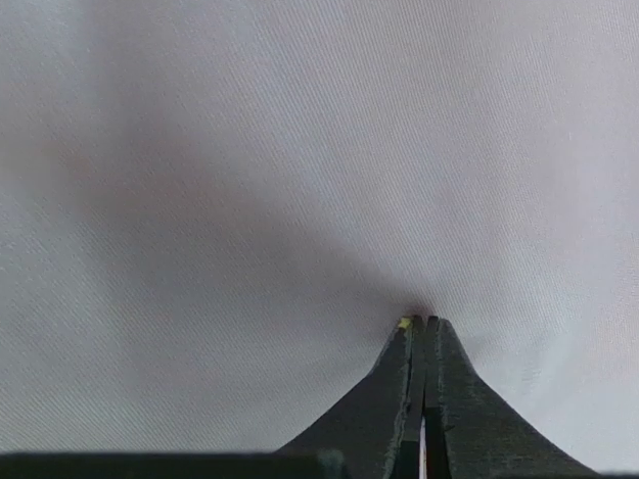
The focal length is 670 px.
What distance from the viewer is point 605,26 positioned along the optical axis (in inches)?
5.41

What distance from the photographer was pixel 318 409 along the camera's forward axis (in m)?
0.151

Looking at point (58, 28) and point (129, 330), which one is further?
point (129, 330)

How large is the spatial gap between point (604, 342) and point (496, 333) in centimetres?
3.5

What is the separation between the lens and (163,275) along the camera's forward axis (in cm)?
13.3

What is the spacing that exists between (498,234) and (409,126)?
3.4cm

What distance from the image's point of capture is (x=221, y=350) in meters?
0.141

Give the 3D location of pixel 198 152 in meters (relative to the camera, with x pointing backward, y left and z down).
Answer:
(-0.127, 0.021, -0.016)

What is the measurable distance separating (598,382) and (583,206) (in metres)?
0.054

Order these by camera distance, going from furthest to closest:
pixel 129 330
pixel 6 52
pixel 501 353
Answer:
pixel 501 353
pixel 129 330
pixel 6 52

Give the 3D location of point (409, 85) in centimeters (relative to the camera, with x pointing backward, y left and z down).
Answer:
(-13.2, -1.8, -3.1)

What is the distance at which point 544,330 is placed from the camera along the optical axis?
0.528ft

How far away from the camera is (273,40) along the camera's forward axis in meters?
0.123

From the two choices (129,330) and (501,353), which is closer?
(129,330)

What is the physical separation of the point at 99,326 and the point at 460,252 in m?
0.075

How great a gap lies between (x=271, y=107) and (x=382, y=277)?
1.71 inches

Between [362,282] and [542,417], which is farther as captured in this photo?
[542,417]

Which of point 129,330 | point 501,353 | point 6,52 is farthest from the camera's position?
point 501,353

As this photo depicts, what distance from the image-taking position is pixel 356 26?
0.411ft

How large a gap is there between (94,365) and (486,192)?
8.7 cm

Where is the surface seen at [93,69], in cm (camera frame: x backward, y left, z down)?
(-11.8, 3.7, -2.8)

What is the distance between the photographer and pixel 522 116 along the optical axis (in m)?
0.140

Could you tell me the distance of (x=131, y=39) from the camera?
118mm
